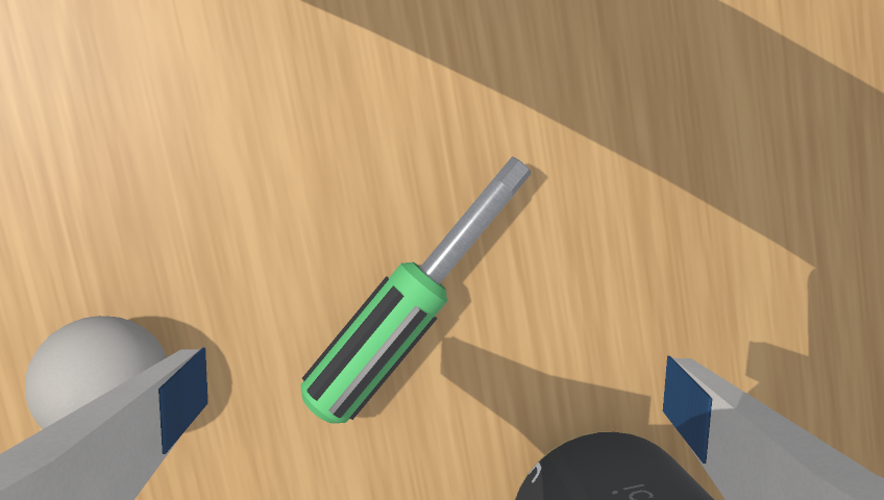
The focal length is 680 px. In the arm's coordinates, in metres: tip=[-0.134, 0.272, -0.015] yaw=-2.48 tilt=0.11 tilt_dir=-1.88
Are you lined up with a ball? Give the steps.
Ball: pixel (86, 365)
Going straight down, the gripper lands at: (417, 305)
Error right in the picture: about -0.101 m
Error up in the picture: about -0.015 m
Picture right, in the arm's axes = (cos(yaw), sin(yaw)) = (cos(-2.48), sin(-2.48)) = (-0.789, -0.614)
Picture up, in the arm's axes = (-sin(yaw), cos(yaw)) = (0.614, -0.789)
Move = error right * picture right + error up * picture up = -0.101 * (-0.789, -0.614) + (-0.015) * (0.614, -0.789) = (0.070, 0.074) m
Target = tip + move = (-0.134, 0.272) + (0.070, 0.074) = (-0.064, 0.346) m
Length of the move = sqrt(0.070^2 + 0.074^2) = 0.102 m
Lined up (within 0.02 m)? 0.102 >= 0.02, so no
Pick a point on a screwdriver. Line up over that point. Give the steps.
Screwdriver: pixel (398, 313)
Going straight down, the gripper lands at: (417, 305)
Error right in the picture: about -0.006 m
Error up in the picture: about -0.003 m
Picture right, in the arm's axes = (cos(yaw), sin(yaw)) = (cos(-2.48), sin(-2.48)) = (-0.789, -0.614)
Picture up, in the arm's axes = (-sin(yaw), cos(yaw)) = (0.614, -0.789)
Move = error right * picture right + error up * picture up = -0.006 * (-0.789, -0.614) + (-0.003) * (0.614, -0.789) = (0.003, 0.006) m
Target = tip + move = (-0.134, 0.272) + (0.003, 0.006) = (-0.131, 0.278) m
Length of the move = sqrt(0.003^2 + 0.006^2) = 0.007 m
Lined up before moving (within 0.02 m)? 0.007 < 0.02, so yes
